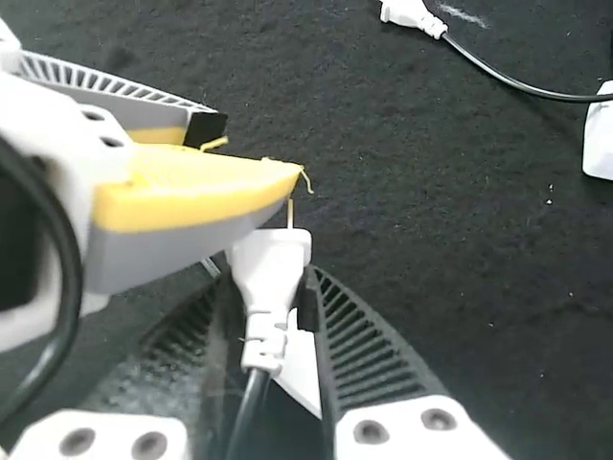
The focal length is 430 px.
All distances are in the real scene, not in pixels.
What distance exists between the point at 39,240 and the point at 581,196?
0.219 metres

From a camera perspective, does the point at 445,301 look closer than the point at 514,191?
Yes

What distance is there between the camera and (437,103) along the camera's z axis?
24.1 centimetres

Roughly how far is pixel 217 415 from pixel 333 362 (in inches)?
1.01

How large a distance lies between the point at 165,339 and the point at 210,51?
235mm

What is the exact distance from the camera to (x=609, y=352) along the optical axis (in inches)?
6.69

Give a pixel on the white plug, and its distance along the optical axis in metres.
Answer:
[270, 262], 0.120 metres

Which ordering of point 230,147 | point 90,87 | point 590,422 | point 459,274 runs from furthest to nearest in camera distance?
point 230,147 → point 459,274 → point 590,422 → point 90,87

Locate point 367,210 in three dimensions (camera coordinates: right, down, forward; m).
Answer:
(0.033, -0.007, 0.213)

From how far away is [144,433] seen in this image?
0.235 ft

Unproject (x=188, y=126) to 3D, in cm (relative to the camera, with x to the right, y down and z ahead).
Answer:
(-3.5, -3.1, 13.7)

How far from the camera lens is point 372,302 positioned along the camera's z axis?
0.190m

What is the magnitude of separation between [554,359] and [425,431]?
12.6 centimetres

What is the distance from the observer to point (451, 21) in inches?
10.78

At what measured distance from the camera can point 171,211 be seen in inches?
3.19

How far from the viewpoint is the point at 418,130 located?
0.234 meters

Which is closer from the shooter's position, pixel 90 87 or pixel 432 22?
pixel 90 87

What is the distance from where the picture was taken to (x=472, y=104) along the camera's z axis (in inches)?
9.38
